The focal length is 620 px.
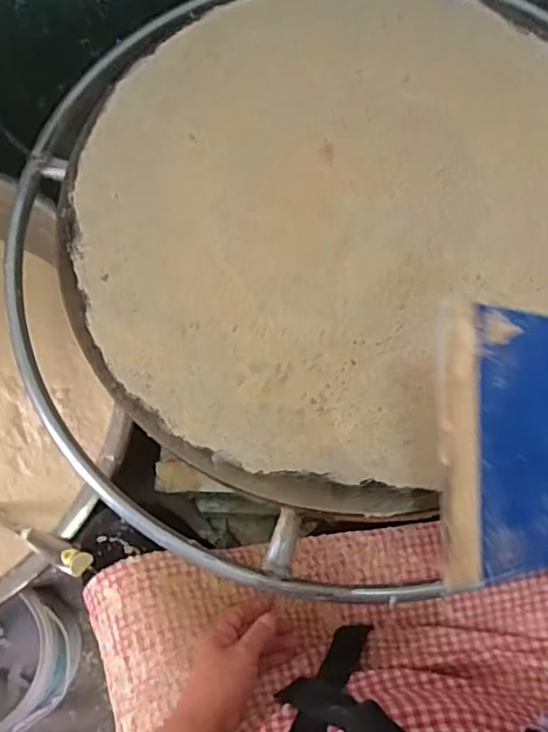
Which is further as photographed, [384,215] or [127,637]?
[384,215]

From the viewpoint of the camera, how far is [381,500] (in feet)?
1.69

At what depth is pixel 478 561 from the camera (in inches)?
16.06

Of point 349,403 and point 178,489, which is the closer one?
point 349,403

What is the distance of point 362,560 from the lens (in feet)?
2.15

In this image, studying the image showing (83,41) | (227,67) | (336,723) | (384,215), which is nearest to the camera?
(336,723)

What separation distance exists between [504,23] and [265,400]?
49.2cm

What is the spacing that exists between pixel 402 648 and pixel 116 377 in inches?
14.48

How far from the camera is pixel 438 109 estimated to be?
2.229 ft

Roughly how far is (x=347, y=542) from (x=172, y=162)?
431 millimetres

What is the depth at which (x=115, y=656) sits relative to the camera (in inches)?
22.06

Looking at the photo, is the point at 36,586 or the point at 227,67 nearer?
the point at 227,67

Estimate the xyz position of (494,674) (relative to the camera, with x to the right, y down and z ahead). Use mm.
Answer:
(198, 277, 508)

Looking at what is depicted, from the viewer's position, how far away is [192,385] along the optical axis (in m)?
0.57

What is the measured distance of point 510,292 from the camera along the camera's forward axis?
0.59 m

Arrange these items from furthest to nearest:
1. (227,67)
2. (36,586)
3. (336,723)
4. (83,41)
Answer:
1. (83,41)
2. (36,586)
3. (227,67)
4. (336,723)

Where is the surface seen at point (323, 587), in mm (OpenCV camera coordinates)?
(45, 200, 527)

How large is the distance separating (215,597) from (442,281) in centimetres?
38.0

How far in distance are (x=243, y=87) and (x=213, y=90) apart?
0.03 metres

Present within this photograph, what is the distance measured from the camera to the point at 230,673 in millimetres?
482

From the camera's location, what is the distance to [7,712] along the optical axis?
0.87m

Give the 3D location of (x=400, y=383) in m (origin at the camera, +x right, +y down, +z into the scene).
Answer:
(0.115, 0.020, 0.558)

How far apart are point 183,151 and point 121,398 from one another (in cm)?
26.7
